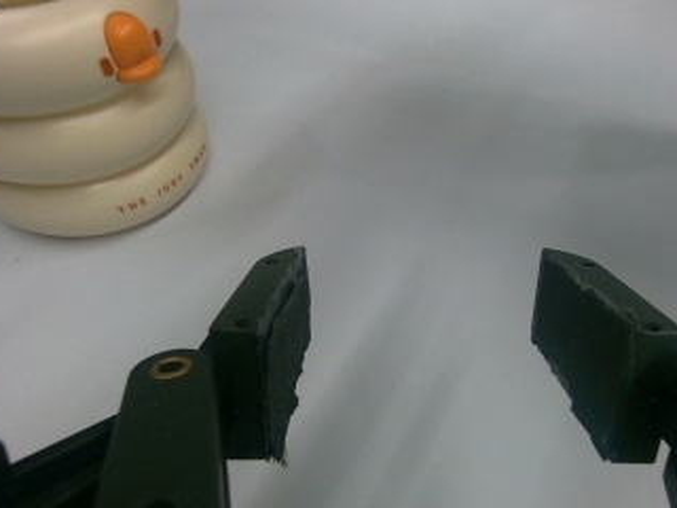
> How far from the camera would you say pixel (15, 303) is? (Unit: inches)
I'd estimate 7.9 in.
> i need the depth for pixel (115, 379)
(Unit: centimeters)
Around 18.4 cm.
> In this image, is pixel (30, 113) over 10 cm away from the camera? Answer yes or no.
yes
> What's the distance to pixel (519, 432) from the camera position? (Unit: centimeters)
Pixel (519, 432) sits about 17.7 cm away.
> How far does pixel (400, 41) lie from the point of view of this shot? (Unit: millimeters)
Depth: 338 mm.
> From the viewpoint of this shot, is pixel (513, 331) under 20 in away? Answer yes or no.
yes
